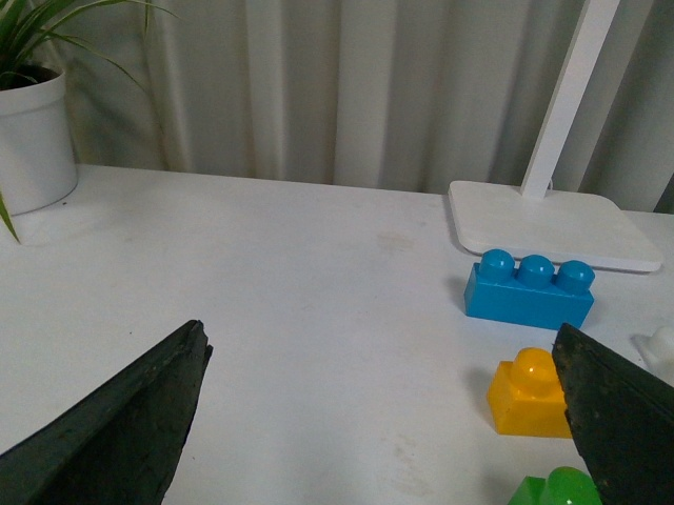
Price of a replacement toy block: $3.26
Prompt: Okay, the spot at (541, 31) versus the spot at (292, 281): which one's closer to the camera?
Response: spot at (292, 281)

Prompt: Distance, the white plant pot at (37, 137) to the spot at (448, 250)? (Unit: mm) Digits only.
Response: 464

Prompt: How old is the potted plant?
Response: Can't tell from the photo.

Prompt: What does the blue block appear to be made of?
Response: It seems to be made of shiny plastic.

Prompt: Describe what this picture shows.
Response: A white tabletop holds blue, orange and green toy blocks on the right and a potted plant on the left, with a white stand and a pale curtain behind and dark gripper fingers at the lower edges.

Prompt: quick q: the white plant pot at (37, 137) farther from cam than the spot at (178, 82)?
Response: No

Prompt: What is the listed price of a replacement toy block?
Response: The listed price is $3.26.

